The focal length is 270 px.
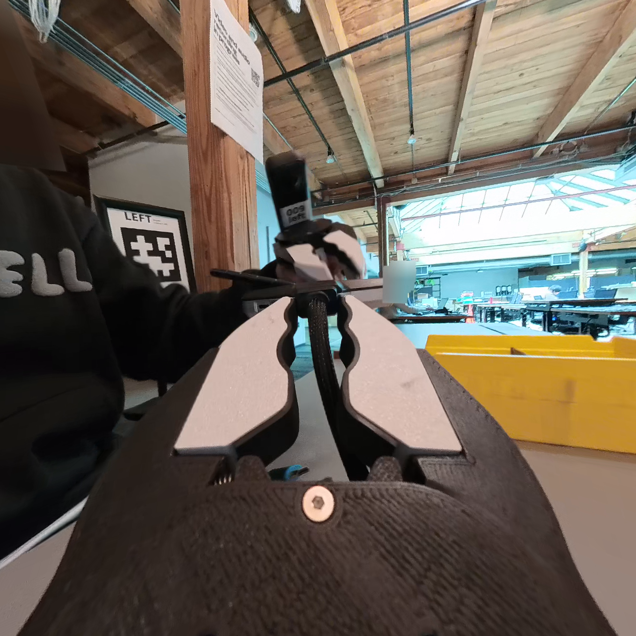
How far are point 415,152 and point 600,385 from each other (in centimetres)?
528.1

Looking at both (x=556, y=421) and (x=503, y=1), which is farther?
(x=503, y=1)

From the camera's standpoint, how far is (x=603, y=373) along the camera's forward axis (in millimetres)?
275

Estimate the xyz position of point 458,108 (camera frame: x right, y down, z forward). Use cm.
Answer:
(175.3, -261.0, 331.9)

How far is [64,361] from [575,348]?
2.403ft

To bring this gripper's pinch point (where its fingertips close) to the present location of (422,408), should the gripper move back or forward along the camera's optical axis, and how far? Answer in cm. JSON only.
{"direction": "back", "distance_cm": 7.2}

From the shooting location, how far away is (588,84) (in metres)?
2.919

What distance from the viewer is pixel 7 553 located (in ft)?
0.777

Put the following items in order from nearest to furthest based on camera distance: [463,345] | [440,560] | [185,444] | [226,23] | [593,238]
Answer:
[440,560] < [185,444] < [463,345] < [226,23] < [593,238]

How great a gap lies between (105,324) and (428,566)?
43.9 cm

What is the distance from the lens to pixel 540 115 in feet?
12.238

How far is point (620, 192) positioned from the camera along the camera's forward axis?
450.4 cm

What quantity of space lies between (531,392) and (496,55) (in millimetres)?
4121

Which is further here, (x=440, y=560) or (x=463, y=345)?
(x=463, y=345)

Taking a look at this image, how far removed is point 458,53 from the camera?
9.093 ft

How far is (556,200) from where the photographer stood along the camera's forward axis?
196.13 inches

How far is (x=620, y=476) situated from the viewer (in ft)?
0.808

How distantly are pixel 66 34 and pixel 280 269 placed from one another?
3142 millimetres

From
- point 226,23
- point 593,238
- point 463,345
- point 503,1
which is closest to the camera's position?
point 463,345

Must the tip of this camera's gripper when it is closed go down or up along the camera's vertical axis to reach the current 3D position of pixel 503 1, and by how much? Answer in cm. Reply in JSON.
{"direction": "up", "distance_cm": 271.4}

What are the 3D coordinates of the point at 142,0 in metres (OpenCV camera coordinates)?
(-1.301, -2.354, 1.979)

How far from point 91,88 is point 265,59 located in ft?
6.026

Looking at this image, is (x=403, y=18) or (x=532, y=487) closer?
(x=532, y=487)

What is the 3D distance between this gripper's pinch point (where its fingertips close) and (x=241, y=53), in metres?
1.276

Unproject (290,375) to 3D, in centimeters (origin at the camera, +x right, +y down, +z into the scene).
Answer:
(-0.8, 1.8, 8.3)

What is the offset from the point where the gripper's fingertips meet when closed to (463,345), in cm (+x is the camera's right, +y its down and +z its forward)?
(27.4, 6.0, 35.9)

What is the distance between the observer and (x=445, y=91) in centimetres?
324.8
